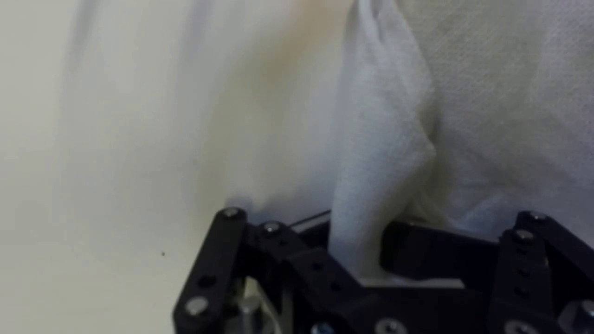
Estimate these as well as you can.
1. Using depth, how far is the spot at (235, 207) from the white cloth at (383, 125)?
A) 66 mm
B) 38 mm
A
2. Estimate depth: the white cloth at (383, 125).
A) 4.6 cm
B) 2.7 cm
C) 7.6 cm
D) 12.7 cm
D
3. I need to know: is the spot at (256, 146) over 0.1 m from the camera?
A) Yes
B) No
A
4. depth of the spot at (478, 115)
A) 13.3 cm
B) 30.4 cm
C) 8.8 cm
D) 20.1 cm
A
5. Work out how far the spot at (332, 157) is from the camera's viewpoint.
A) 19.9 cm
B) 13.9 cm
B
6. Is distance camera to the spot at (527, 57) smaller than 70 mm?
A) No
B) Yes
A
